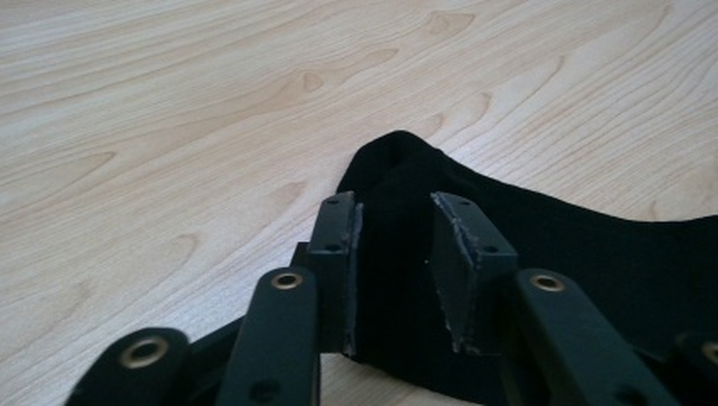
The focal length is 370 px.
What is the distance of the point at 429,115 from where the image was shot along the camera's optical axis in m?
0.193

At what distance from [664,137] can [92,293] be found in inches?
10.86

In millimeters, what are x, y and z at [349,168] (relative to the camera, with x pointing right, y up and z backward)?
(-4, 16, -168)

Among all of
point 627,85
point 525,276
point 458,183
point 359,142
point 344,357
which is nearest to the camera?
point 525,276

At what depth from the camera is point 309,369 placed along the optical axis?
0.051 meters

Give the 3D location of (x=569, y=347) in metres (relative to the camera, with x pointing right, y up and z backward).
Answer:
(0.031, -0.021, -0.053)

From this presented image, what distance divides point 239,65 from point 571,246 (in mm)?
190

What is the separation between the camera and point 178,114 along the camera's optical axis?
186 mm

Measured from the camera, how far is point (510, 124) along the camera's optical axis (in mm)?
192

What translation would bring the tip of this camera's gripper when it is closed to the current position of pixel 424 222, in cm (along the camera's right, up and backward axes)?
(1.1, 0.0, -0.9)

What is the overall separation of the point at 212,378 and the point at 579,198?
0.170 metres

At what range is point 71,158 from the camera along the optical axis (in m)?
0.168

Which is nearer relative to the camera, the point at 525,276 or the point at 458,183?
the point at 525,276

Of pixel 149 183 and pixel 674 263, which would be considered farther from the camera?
pixel 149 183

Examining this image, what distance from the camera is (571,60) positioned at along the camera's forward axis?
0.732 feet

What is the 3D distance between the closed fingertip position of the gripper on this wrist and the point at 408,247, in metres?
0.012

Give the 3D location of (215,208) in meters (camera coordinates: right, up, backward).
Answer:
(-0.061, -0.003, -0.158)

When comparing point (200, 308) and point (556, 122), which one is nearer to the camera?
point (200, 308)

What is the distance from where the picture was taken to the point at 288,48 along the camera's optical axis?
0.711 feet

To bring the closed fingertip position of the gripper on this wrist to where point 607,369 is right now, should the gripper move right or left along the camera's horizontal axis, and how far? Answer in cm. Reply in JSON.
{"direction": "right", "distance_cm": 2.3}

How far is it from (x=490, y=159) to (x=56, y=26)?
263mm

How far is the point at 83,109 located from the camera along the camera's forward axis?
0.184 meters

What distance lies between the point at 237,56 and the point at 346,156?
96mm

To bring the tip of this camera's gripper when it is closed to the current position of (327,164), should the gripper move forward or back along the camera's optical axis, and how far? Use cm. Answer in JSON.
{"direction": "forward", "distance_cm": 6.1}

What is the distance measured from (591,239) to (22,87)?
0.932 ft

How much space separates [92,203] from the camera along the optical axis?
15.6 centimetres

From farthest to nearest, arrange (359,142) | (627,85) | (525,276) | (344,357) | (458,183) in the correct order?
(627,85), (359,142), (458,183), (344,357), (525,276)
